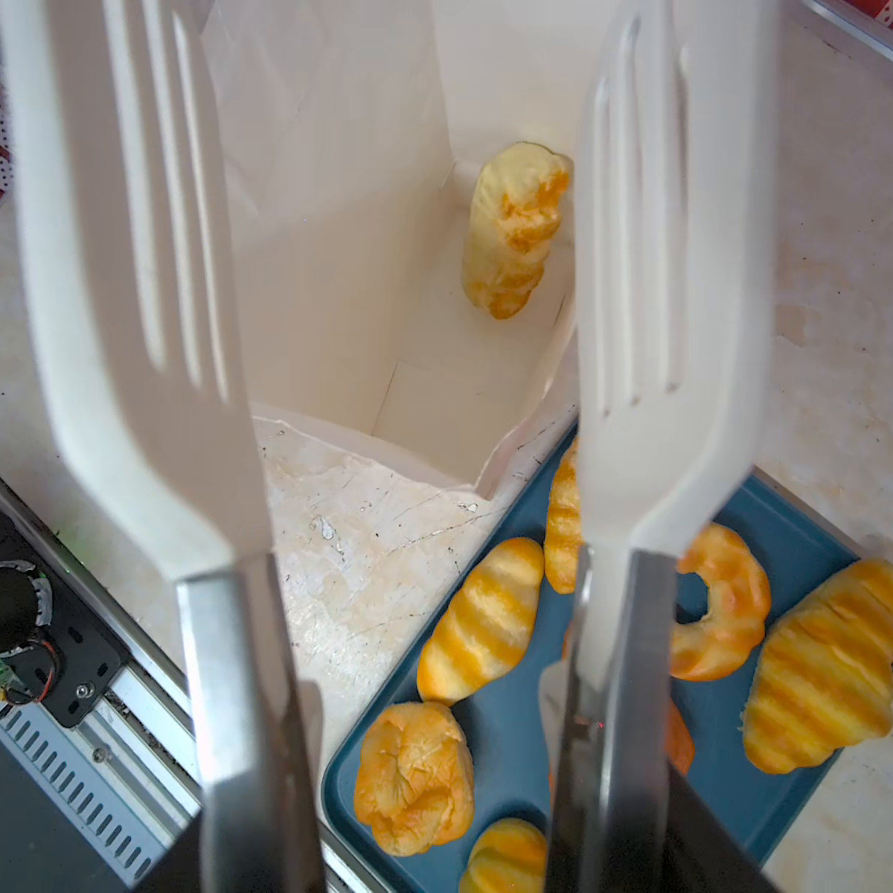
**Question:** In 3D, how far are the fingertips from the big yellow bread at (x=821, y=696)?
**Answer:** 0.339 meters

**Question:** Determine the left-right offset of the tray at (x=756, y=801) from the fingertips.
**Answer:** Right by 0.223 meters

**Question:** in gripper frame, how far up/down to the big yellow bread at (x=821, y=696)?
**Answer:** Down by 0.189 meters

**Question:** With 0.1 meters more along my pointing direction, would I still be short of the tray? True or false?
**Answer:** True

